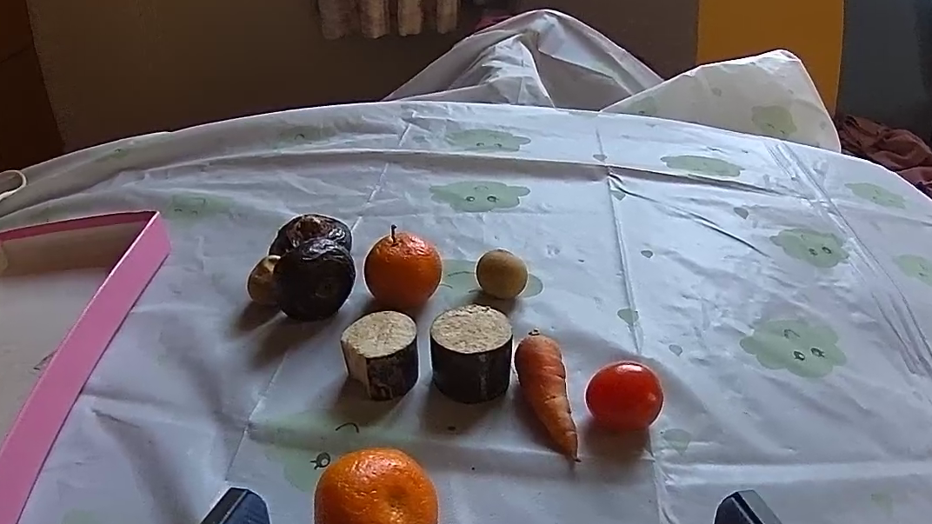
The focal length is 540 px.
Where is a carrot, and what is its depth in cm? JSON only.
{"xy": [540, 366], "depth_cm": 21.7}
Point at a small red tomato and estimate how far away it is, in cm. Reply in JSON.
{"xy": [622, 394], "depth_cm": 20.3}
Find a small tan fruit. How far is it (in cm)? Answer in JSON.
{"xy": [502, 272], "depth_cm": 26.7}
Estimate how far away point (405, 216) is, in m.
0.339
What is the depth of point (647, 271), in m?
0.297
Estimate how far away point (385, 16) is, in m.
0.942
